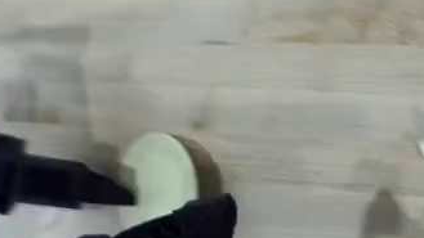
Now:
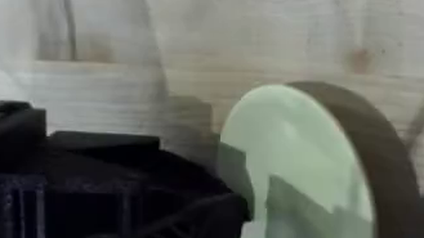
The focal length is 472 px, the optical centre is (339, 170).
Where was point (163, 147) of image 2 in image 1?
[87, 168]
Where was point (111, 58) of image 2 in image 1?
[57, 121]
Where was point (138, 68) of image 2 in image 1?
[75, 127]
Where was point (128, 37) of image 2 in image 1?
[71, 110]
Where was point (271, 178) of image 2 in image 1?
[150, 180]
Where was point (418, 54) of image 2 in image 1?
[224, 124]
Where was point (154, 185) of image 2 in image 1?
[91, 172]
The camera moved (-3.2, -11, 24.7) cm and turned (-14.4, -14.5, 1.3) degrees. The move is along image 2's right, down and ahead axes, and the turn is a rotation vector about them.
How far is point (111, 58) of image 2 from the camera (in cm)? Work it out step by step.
Match in image 1: (57, 121)
Lens distortion: small
Corrected for the turn = (57, 121) rotated by (14.4, 14.5, -1.3) degrees = (188, 12)
Disparity in x = 188 − 111 = 77 px
Pixels from centre = 188 − 339 = -151 px
Depth = (focal length × move right − pixels from centre × move ahead) ÷ disparity = (472 × (-3.2) − (-151) × 24.7) ÷ 77 = (-1510.4 − (-3729.7)) ÷ 77 = 2219.3 ÷ 77 = 28.8 cm
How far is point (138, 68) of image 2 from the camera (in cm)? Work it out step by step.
Match in image 1: (75, 127)
Lens distortion: small
Corrected for the turn = (75, 127) rotated by (14.4, 14.5, -1.3) degrees = (204, 17)
Disparity in x = 204 − 138 = 66 px
Pixels from centre = 204 − 339 = -135 px
Depth = (focal length × move right − pixels from centre × move ahead) ÷ disparity = (472 × (-3.2) − (-135) × 24.7) ÷ 66 = (-1510.4 − (-3334.5)) ÷ 66 = 1824.1 ÷ 66 = 27.6 cm
